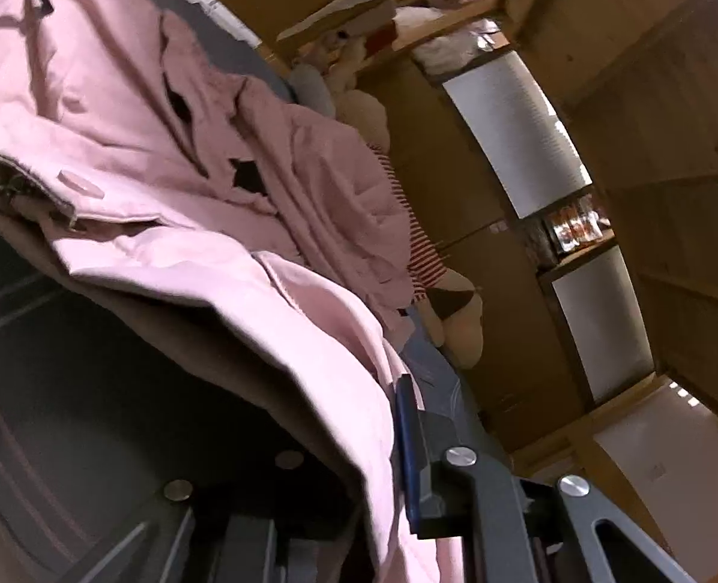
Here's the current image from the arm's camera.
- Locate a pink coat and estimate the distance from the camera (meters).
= (153, 156), 0.20 m
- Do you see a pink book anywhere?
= no
